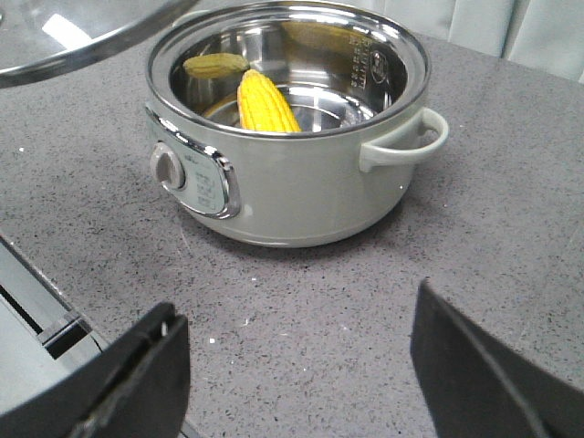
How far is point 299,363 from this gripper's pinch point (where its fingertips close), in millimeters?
229

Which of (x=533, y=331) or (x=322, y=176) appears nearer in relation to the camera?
(x=322, y=176)

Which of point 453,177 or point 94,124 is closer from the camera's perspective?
point 453,177

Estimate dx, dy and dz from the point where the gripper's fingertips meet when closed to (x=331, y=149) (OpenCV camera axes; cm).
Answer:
(2.7, -7.3, 19.4)

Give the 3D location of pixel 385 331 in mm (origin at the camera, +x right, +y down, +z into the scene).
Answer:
(75, 95, 349)

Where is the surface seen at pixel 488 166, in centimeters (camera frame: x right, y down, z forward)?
(21.7, -4.5, 49.1)

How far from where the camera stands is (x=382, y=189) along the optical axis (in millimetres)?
362

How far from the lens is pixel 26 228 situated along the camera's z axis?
16.80 inches

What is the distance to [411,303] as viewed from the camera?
0.367 meters

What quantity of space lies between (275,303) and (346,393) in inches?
3.51

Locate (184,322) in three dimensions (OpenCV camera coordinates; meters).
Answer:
(-0.026, 0.029, 0.114)

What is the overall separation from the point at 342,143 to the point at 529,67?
485 mm

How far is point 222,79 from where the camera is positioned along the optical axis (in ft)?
1.522

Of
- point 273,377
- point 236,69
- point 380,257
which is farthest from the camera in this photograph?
point 236,69

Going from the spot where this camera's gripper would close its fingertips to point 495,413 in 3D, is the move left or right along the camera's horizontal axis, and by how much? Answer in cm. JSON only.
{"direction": "right", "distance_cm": 3.0}

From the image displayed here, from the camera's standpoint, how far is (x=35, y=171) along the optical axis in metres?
0.487

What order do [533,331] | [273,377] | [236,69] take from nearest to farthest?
[273,377]
[533,331]
[236,69]

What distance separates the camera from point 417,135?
1.155 ft

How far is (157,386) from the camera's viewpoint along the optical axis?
0.308 ft

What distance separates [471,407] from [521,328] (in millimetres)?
311

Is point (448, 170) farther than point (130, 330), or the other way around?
point (448, 170)

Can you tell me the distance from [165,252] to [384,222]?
0.206 metres

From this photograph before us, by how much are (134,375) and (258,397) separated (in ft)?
0.821

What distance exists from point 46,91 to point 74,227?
0.275 meters

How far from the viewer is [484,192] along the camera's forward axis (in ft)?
1.512

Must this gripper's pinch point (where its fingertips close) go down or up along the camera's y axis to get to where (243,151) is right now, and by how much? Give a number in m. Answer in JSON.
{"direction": "up", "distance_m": 0.072}

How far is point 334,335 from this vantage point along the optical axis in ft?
1.136
